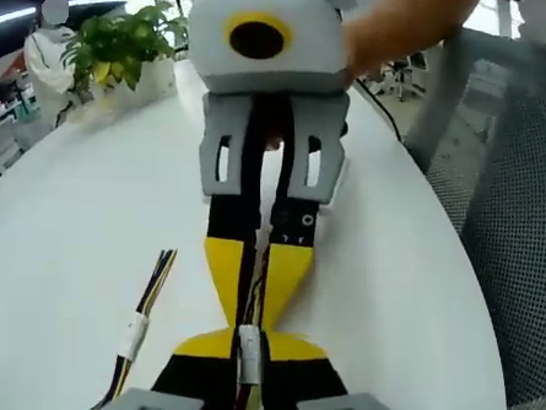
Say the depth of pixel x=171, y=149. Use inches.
14.2
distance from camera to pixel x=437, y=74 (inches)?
9.6
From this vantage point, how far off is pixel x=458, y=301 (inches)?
5.3
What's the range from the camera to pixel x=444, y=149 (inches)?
9.7
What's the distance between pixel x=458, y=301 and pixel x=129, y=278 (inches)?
9.9
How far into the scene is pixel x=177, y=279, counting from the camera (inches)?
7.1
